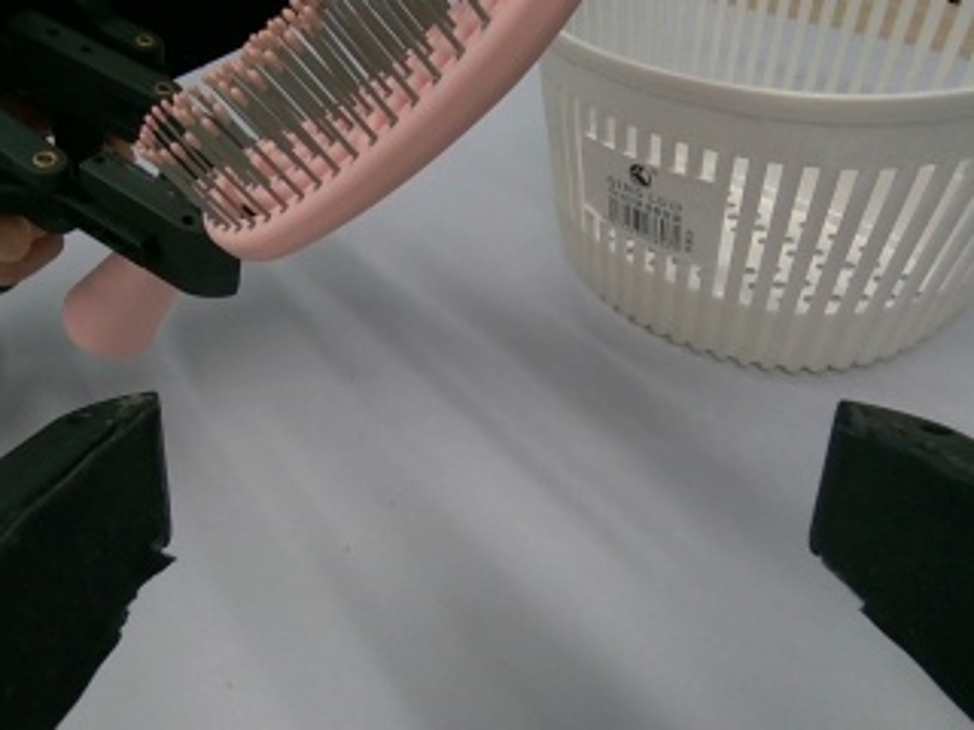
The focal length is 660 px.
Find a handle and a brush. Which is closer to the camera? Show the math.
Handle: pixel (120, 299), depth ≈ 19.6 cm
Brush: pixel (296, 135), depth ≈ 12.4 cm
Depths: 12.4 < 19.6
Closer to the camera: brush
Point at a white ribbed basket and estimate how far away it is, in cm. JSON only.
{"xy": [811, 144], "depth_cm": 15.5}
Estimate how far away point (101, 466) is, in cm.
6.6
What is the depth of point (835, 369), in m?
0.22
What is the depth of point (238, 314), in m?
0.30
